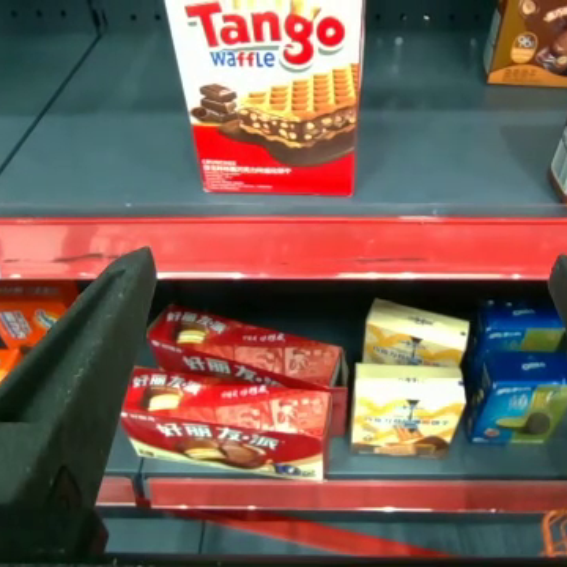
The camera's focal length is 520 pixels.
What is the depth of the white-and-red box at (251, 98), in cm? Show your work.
Real size: about 10.7 cm
Opposite edges: (186, 98), (358, 98)
Size in pixels = 358 - 186 = 172 px
Depth = focal length * real size / size in pixels = 520 * 10.7 / 172 = 32.3 cm
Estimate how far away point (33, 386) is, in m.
0.081
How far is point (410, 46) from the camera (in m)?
0.535
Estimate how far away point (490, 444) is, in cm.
68.4
